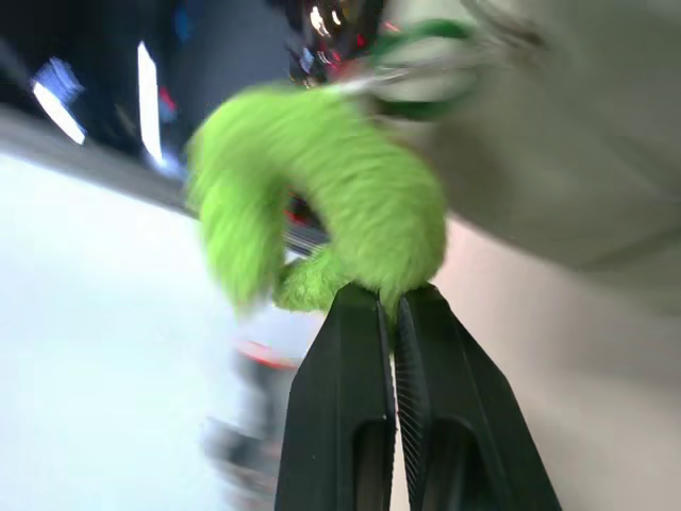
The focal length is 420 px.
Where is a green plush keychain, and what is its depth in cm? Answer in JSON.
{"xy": [272, 138], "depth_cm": 9.0}
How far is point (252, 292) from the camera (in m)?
0.107
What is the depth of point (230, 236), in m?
0.102
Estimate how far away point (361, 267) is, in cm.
8.4
